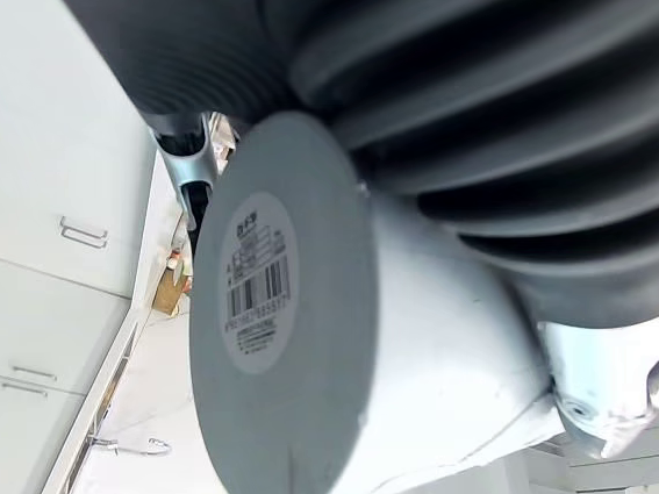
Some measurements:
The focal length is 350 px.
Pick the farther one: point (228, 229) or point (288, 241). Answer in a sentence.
In terms of distance to the camera, between point (228, 229) and point (288, 241) the larger belongs to point (228, 229).
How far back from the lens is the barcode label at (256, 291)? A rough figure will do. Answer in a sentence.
The camera is separated from the barcode label at (256, 291) by 3 inches.
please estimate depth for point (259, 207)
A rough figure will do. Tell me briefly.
From the lens, point (259, 207) is about 3 inches away.
